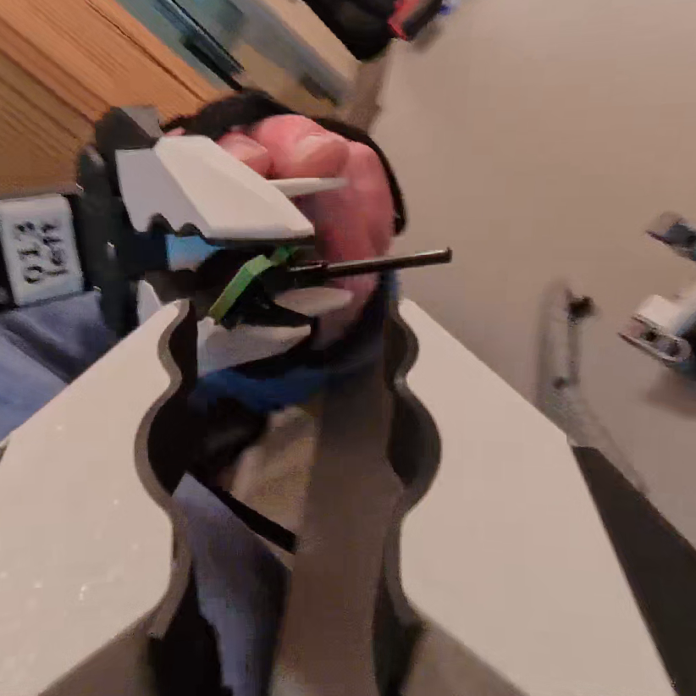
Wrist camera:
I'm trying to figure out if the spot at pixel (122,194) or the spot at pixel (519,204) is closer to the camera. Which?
Out of the spot at pixel (122,194) and the spot at pixel (519,204), closest to the camera is the spot at pixel (122,194).
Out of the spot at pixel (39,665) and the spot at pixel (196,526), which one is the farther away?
Of the pair the spot at pixel (39,665) and the spot at pixel (196,526), the one farther out is the spot at pixel (196,526).
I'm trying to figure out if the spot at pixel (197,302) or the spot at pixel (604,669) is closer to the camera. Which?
Checking the spot at pixel (197,302) against the spot at pixel (604,669), the one with less depth is the spot at pixel (604,669).
